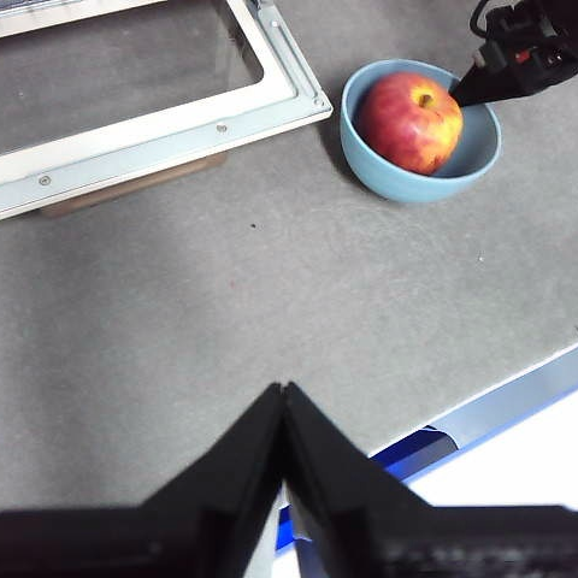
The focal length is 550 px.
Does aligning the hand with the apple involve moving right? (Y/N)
Y.
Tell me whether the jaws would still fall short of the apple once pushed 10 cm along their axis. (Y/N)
Y.
